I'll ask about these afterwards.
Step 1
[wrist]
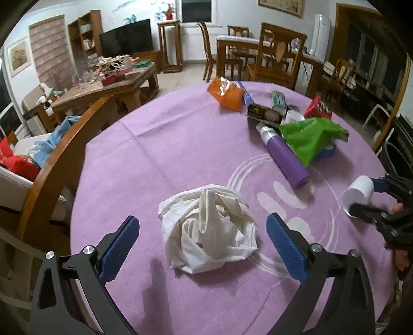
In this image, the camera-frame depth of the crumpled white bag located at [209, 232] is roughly 10.2 cm.
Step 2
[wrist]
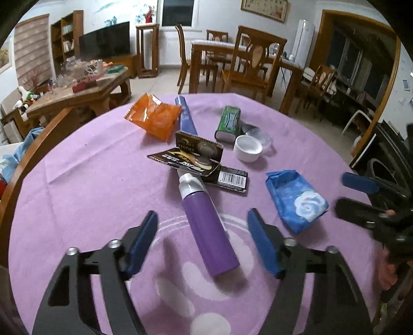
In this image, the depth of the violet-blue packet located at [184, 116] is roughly 23.6 cm.
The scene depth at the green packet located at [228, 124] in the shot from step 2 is 22.4 cm.
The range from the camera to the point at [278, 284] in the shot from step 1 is 10.6 cm.
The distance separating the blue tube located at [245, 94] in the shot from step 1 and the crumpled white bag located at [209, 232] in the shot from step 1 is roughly 28.3 cm.
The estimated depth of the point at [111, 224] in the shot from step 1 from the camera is 13.9 cm.
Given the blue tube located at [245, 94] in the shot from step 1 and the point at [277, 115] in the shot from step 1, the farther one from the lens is the blue tube located at [245, 94] in the shot from step 1.
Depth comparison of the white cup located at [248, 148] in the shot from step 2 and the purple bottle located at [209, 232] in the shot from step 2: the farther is the white cup.
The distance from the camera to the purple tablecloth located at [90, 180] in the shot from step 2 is 15.9 cm.
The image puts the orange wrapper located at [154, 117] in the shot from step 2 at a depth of 20.1 cm.
